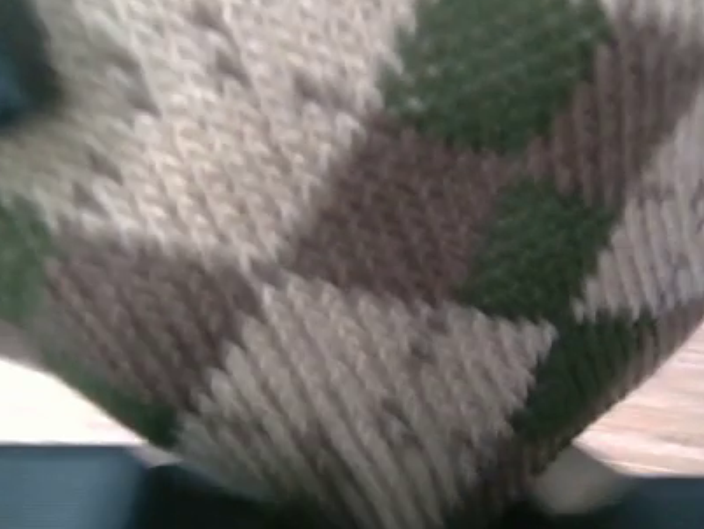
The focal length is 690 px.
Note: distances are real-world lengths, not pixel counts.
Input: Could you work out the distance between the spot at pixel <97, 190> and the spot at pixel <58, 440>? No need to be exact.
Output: Approximately 412 millimetres
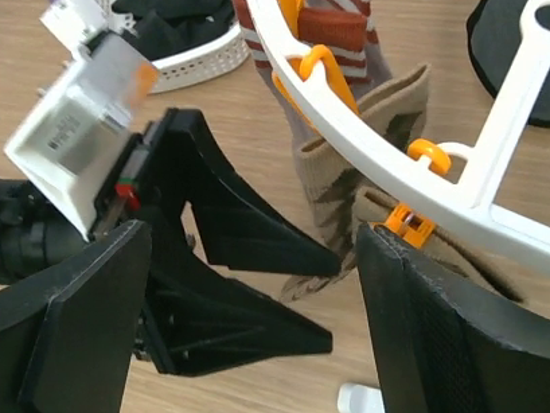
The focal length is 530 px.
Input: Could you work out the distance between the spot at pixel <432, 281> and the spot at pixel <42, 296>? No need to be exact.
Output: Approximately 68 millimetres
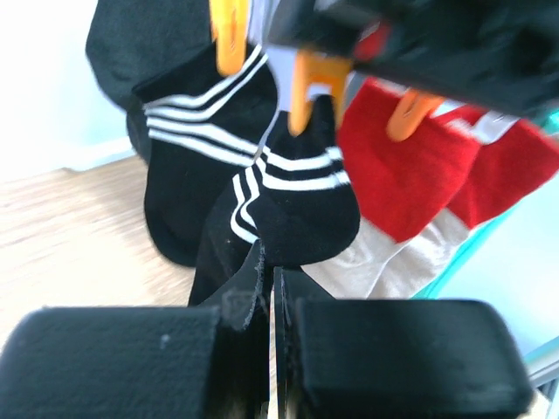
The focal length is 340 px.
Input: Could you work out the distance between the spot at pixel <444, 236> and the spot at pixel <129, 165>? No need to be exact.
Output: Approximately 508 millimetres
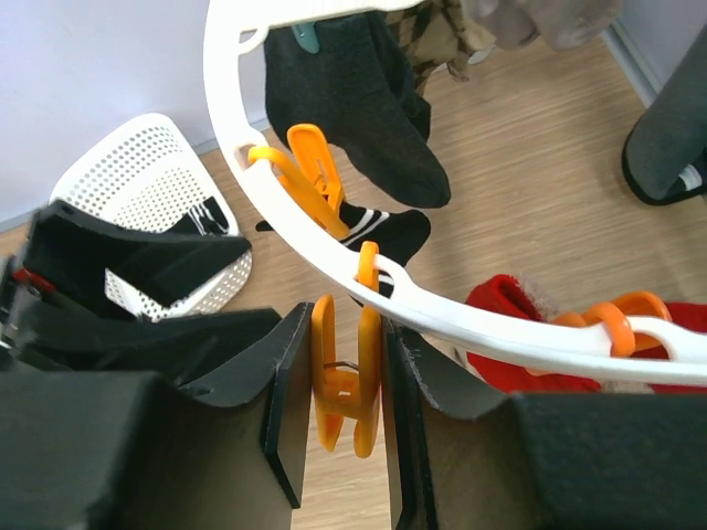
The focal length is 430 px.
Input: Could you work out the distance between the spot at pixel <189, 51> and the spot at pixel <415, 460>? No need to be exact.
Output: Approximately 666 millimetres
